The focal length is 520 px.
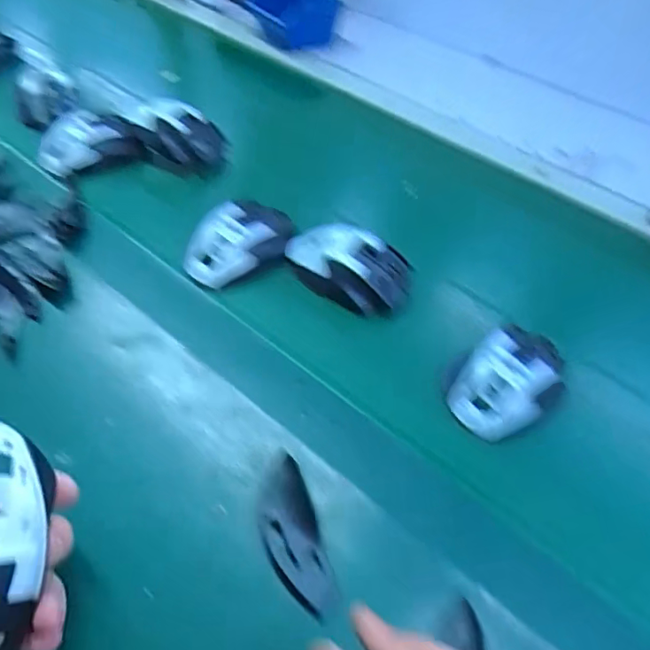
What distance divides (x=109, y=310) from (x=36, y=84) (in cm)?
40.2

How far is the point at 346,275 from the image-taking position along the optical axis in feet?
1.55

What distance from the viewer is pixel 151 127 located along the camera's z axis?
58.1cm

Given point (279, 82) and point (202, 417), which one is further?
point (279, 82)

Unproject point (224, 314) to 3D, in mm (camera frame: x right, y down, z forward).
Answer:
(-88, -9, 461)

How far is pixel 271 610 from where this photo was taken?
0.31 meters

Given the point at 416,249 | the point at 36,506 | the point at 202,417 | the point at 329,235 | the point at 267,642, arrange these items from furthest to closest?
the point at 416,249
the point at 329,235
the point at 202,417
the point at 267,642
the point at 36,506

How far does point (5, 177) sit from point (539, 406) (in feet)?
1.82

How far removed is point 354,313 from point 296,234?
0.10 m

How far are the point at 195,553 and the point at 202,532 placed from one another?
0.01 metres

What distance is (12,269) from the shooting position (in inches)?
17.73

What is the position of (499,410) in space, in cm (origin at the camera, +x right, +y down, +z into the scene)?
(13.4, 6.6, 40.2)

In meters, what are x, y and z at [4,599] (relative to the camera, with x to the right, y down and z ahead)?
(-0.146, 0.125, 0.239)

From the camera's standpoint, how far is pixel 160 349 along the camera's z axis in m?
0.43

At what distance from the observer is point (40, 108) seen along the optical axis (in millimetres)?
641

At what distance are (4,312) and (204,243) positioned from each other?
6.86 inches

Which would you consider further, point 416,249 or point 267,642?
point 416,249

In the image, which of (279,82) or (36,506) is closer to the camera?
(36,506)

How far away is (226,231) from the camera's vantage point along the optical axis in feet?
1.60

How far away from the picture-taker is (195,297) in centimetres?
46.7

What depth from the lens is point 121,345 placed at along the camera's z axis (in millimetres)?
426

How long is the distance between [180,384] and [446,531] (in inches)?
8.84

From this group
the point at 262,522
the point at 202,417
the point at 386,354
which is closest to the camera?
the point at 262,522
